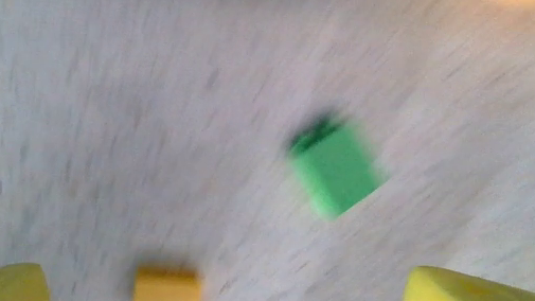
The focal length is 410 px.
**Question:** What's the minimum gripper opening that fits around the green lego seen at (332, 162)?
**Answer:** About 0.034m.

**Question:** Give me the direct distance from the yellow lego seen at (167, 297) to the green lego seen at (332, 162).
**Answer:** About 0.100m.

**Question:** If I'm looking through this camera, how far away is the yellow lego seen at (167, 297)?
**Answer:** About 0.190m.

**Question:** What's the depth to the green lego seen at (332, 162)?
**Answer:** About 0.201m.

